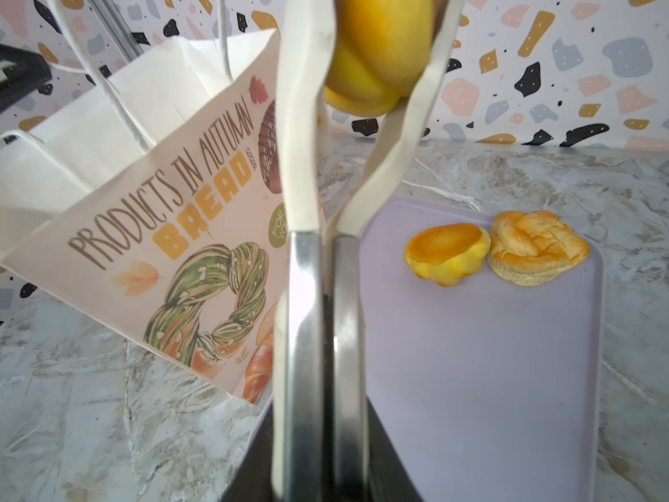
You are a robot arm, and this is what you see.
What distance is the point at (608, 261) from the camera at in cm?

It's about 33.6 centimetres away.

The point at (125, 387) is how far from the camera in cm?

Around 35.6 centimetres.

Locate the plaited pastry with one point.

(538, 252)

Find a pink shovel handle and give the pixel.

I don't see the pink shovel handle anywhere in the frame.

